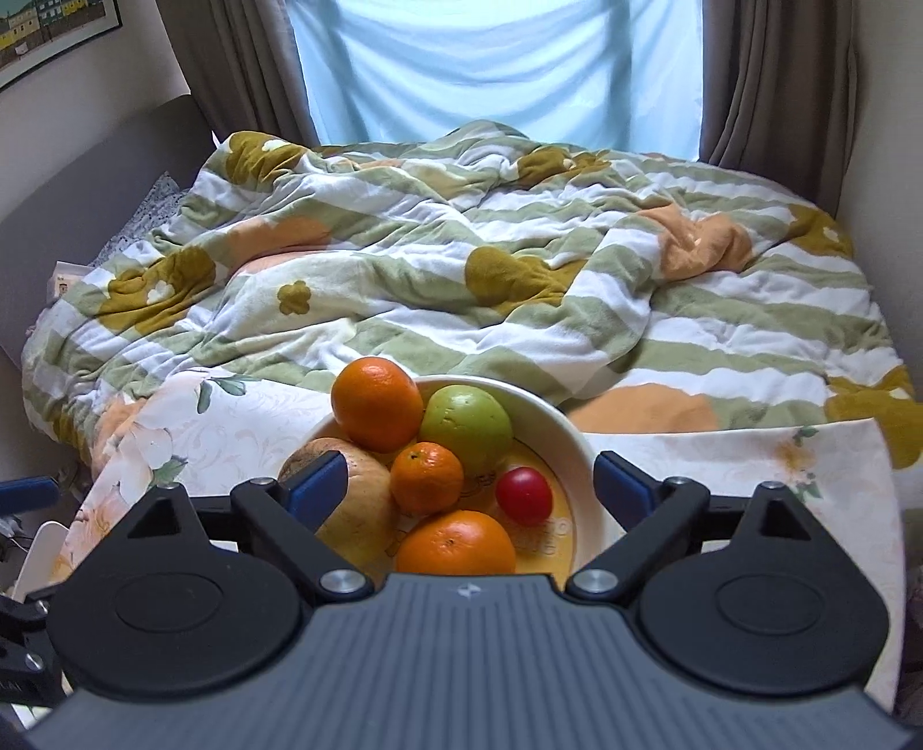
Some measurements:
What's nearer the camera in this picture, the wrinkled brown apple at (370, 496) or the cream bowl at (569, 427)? the wrinkled brown apple
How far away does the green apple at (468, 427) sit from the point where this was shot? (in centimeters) 23.1 cm
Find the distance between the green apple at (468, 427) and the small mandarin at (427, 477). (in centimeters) 4.3 cm
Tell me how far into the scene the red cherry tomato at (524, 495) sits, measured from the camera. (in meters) 0.218 m
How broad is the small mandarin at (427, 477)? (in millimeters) 37 mm
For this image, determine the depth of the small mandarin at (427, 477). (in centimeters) 19.8 cm
